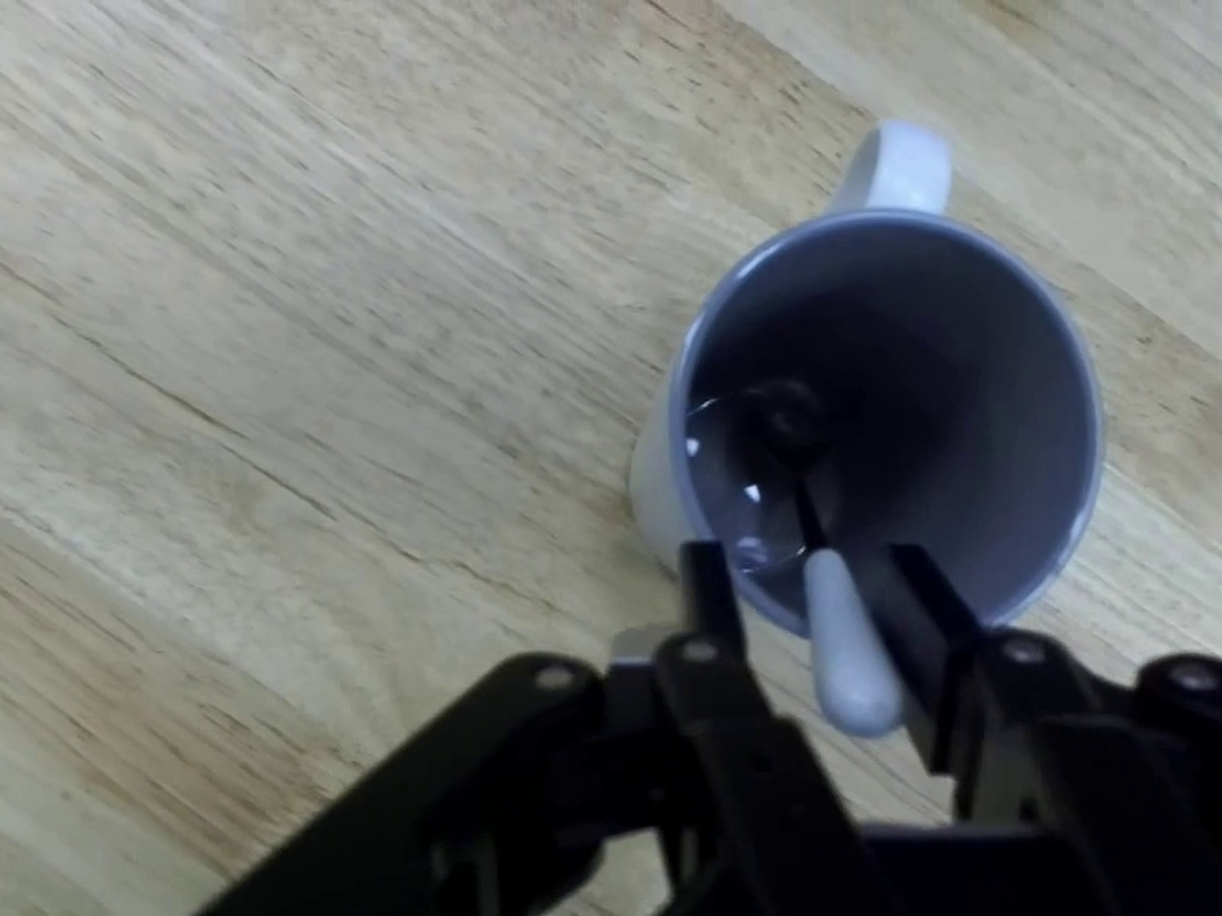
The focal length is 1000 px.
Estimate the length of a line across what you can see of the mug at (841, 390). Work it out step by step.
Actual size ≈ 8.3 cm
Opposite edges: (728, 275), (1040, 591)
Size in the image = √((1040 − 728)² + (591 − 275)²) = 444 px
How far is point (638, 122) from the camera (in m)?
0.316
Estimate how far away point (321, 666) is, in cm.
29.5
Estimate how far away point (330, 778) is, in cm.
29.3
